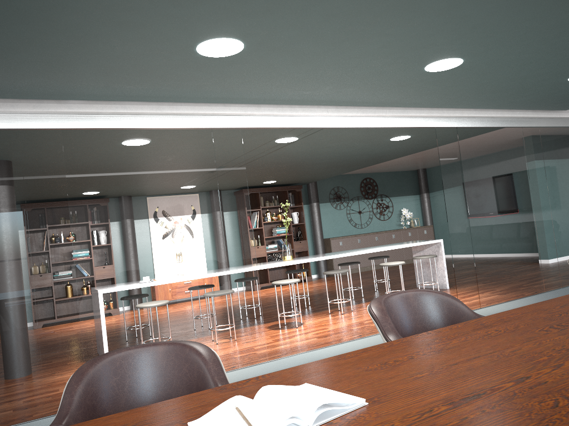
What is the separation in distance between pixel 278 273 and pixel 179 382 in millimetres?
8876

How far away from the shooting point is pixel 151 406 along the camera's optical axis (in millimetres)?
1038

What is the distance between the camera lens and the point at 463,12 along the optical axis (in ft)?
8.10

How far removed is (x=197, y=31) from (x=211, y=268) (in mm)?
1777

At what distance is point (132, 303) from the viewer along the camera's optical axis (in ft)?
10.8

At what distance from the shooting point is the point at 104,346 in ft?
10.5

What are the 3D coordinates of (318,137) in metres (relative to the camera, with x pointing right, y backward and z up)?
(0.37, -5.36, 0.82)

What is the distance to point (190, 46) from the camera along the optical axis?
8.17ft

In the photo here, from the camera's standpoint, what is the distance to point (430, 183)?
12176 mm

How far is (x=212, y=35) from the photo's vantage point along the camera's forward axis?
239cm

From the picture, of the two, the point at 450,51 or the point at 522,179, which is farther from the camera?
the point at 522,179

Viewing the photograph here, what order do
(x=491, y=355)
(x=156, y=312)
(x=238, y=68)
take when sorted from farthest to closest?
(x=156, y=312) → (x=238, y=68) → (x=491, y=355)

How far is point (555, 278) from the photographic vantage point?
5335mm

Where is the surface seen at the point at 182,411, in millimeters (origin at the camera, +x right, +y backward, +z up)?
(-204, -987, -398)

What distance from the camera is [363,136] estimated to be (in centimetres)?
561

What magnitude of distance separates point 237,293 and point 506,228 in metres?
3.01

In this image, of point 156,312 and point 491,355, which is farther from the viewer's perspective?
point 156,312

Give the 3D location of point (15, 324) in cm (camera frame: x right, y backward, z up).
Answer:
(-162, -297, -67)

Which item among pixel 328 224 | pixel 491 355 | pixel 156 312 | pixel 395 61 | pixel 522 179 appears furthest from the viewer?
pixel 328 224

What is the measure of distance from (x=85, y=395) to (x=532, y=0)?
8.43 feet

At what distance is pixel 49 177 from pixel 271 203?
22.7 ft

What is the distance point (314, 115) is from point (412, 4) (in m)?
1.78
